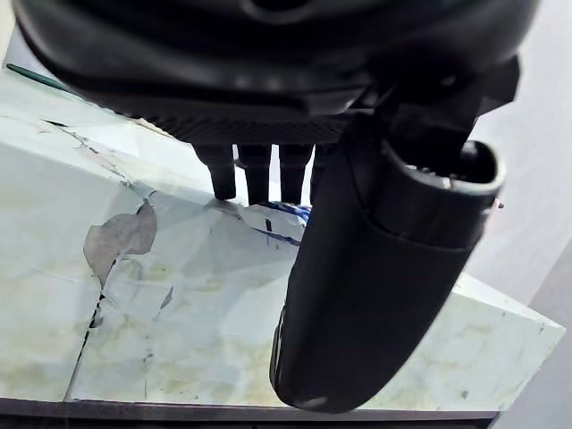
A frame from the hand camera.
### Depth of the spot at (x=107, y=195) from the viewer? No need to be exact.
I'd say 5 inches.

### How much is the distance from the spot at (x=529, y=323) to the spot at (x=221, y=224)? No need to be exact.
roughly 15 inches

### Compute the depth of the spot at (x=219, y=366) in camera coordinates. No need to be exact.
It's about 8 inches away.

### Less than 8 inches from the camera: is that where the spot at (x=221, y=224) is? (yes/no)
yes

